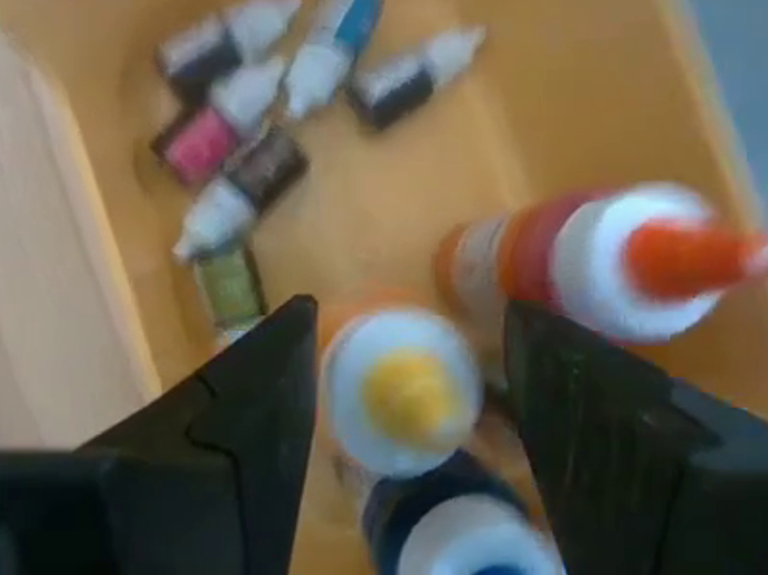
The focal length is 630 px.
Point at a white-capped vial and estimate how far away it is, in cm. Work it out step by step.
Pixel: (349, 12)
Edges: (307, 39), (353, 62)
Size in the image = sqrt((353 - 307)^2 + (62 - 39)^2) = 51 px
Physical size: about 1.6 cm
Depth = focal length * physical size / size in the image = 630 * 1.6 / 51 = 19.8 cm
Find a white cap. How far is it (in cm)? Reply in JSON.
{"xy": [451, 49], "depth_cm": 20.2}
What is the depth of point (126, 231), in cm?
16.0
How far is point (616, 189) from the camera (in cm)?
17.3
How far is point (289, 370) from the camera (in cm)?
8.3
